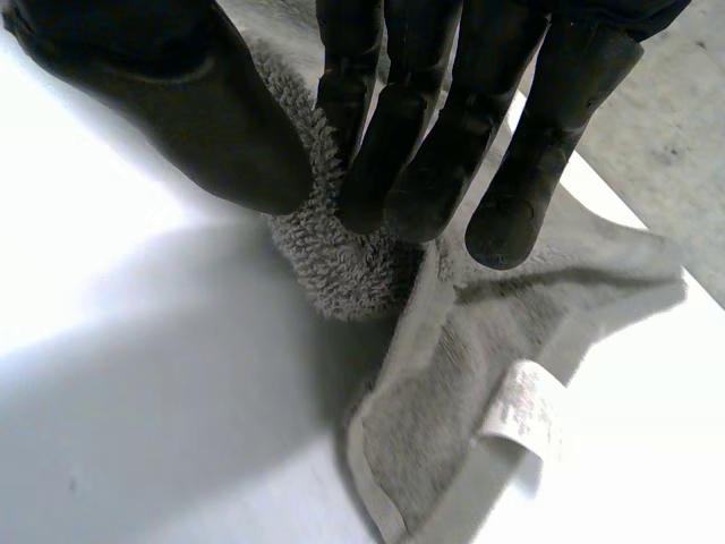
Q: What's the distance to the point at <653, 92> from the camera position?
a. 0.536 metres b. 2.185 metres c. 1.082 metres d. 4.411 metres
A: a
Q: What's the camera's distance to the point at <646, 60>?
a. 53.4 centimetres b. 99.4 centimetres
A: a
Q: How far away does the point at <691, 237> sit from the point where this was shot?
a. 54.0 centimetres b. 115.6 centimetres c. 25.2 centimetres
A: a
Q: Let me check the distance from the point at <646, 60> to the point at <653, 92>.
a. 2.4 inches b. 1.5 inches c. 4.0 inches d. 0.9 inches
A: b
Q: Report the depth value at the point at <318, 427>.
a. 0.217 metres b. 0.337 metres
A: a
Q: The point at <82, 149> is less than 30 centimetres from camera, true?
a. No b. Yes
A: b
